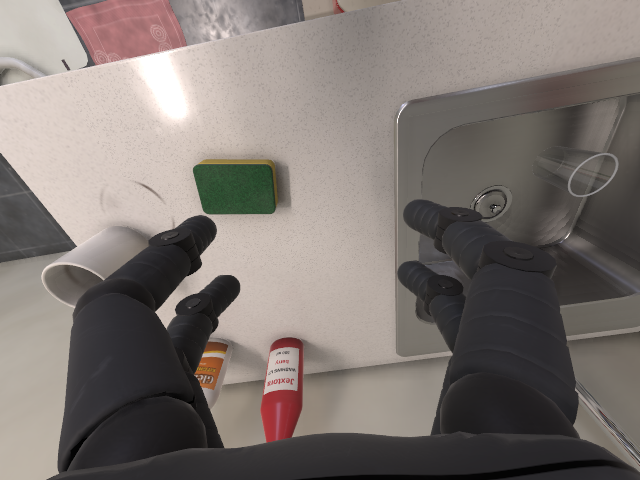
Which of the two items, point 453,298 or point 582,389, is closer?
point 453,298

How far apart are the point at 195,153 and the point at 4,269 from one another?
1931 mm

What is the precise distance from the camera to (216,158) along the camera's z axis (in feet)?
1.052

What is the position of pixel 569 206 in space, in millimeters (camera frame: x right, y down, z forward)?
(568, -76, 565)

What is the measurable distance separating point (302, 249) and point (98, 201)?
29.4cm

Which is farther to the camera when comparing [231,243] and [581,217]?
[581,217]

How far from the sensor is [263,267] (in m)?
0.415

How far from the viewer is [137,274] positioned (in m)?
0.078

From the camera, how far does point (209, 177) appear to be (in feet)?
0.988

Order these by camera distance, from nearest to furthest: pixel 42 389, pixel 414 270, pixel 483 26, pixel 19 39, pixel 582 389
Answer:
pixel 414 270 < pixel 483 26 < pixel 582 389 < pixel 42 389 < pixel 19 39

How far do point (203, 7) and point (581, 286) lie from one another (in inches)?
55.97

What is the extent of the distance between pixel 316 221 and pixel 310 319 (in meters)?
0.215

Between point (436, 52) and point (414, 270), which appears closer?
point (414, 270)

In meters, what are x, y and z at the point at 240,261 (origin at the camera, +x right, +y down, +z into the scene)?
(-0.131, 0.035, 0.407)

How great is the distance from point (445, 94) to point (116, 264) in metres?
0.455

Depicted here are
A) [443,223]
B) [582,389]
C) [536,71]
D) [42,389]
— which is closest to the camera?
[443,223]

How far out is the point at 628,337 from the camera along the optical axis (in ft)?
1.752

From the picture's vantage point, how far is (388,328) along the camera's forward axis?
50.7 centimetres

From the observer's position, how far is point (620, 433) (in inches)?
13.77

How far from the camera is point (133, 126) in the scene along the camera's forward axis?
0.298 meters

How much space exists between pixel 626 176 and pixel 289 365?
28.94 inches

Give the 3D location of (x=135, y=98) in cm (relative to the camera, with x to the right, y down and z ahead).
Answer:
(-21.1, -16.2, 28.3)

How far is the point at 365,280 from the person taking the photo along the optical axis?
43.7 cm
